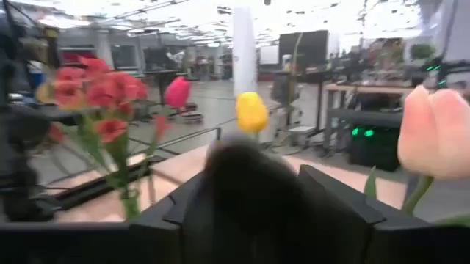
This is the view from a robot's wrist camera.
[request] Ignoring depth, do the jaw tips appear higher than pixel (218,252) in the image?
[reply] yes
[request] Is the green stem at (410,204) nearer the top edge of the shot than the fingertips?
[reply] no
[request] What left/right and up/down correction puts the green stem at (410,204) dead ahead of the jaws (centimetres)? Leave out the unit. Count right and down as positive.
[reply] [9.1, 3.2]
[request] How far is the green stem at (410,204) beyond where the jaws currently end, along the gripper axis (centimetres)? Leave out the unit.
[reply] 1.9
